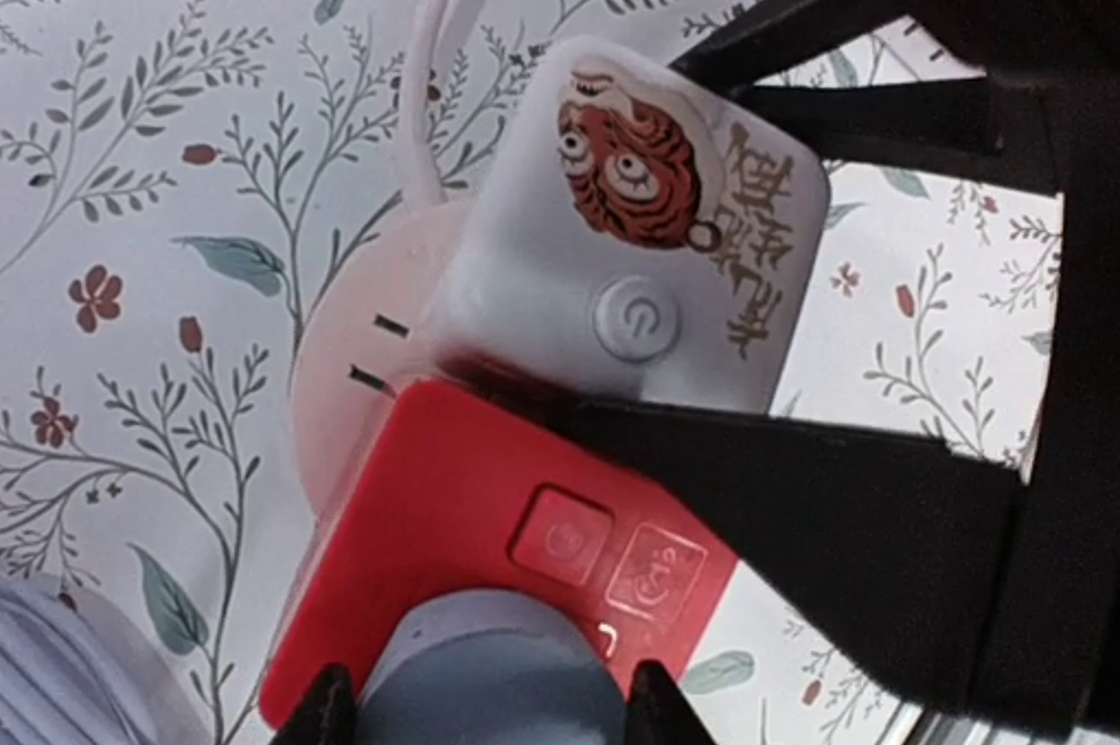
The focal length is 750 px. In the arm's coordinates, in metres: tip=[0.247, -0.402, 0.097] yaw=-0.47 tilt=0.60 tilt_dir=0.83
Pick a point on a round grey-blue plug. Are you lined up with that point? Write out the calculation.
Round grey-blue plug: pixel (492, 711)
Spot straight below the gripper: (490, 702)
Gap right in the picture ≈ -0.002 m
Gap up in the picture ≈ 0.004 m
Picture right, in the arm's axes = (cos(yaw), sin(yaw)) = (cos(-0.47), sin(-0.47)) = (0.892, -0.453)
Picture up, in the arm's axes = (-sin(yaw), cos(yaw)) = (0.453, 0.892)
Move = gap right * picture right + gap up * picture up = -0.002 * (0.892, -0.453) + 0.004 * (0.453, 0.892) = (0.000, 0.004) m
New position = tip + move = (0.247, -0.402) + (0.000, 0.004) = (0.247, -0.398) m
Distance to move = sqrt(0.000^2 + 0.004^2) = 0.004 m
Lined up (within 0.02 m)? 0.004 < 0.02, so yes
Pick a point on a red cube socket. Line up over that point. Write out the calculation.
Red cube socket: pixel (474, 500)
Spot straight below the gripper: (490, 702)
Gap right in the picture ≈ -0.002 m
Gap up in the picture ≈ 0.028 m
Picture right, in the arm's axes = (cos(yaw), sin(yaw)) = (cos(-0.47), sin(-0.47)) = (0.892, -0.453)
Picture up, in the arm's axes = (-sin(yaw), cos(yaw)) = (0.453, 0.892)
Move = gap right * picture right + gap up * picture up = -0.002 * (0.892, -0.453) + 0.028 * (0.453, 0.892) = (0.011, 0.026) m
New position = tip + move = (0.247, -0.402) + (0.011, 0.026) = (0.258, -0.376) m
Distance to move = sqrt(0.011^2 + 0.026^2) = 0.028 m
Already lined up (within 0.02 m)? 0.028 >= 0.02, so no
